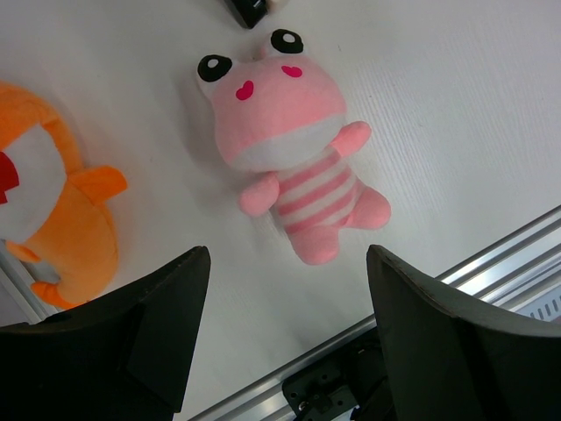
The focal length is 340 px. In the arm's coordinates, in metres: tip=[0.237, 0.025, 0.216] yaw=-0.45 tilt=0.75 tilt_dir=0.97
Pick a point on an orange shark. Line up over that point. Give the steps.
Orange shark: pixel (70, 237)
Going straight down, the gripper lands at: (267, 212)
Offset right in the picture: about -0.154 m
Offset up in the picture: about -0.014 m
Picture right, in the arm's axes = (cos(yaw), sin(yaw)) = (cos(-0.45), sin(-0.45)) = (0.900, -0.435)
Picture up, in the arm's axes = (-sin(yaw), cos(yaw)) = (0.435, 0.900)
Move = offset right * picture right + offset up * picture up = -0.154 * (0.900, -0.435) + (-0.014) * (0.435, 0.900) = (-0.145, 0.054) m
Goal = tip + move = (0.237, 0.025) + (-0.145, 0.054) = (0.092, 0.079) m
Distance to move = sqrt((-0.145)^2 + 0.054^2) = 0.155 m
Lined up before the move (within 0.02 m)? 0.155 >= 0.02, so no
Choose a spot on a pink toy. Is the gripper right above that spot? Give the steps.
Pink toy: pixel (289, 149)
Going straight down, the gripper lands at: (267, 212)
Offset right in the picture: about 0.017 m
Offset up in the picture: about 0.052 m
Picture right, in the arm's axes = (cos(yaw), sin(yaw)) = (cos(-0.45), sin(-0.45)) = (0.900, -0.435)
Picture up, in the arm's axes = (-sin(yaw), cos(yaw)) = (0.435, 0.900)
Move = offset right * picture right + offset up * picture up = 0.017 * (0.900, -0.435) + 0.052 * (0.435, 0.900) = (0.038, 0.039) m
Goal = tip + move = (0.237, 0.025) + (0.038, 0.039) = (0.275, 0.064) m
Distance to move = sqrt(0.038^2 + 0.039^2) = 0.054 m
Lined up (within 0.02 m)? 0.054 >= 0.02, so no
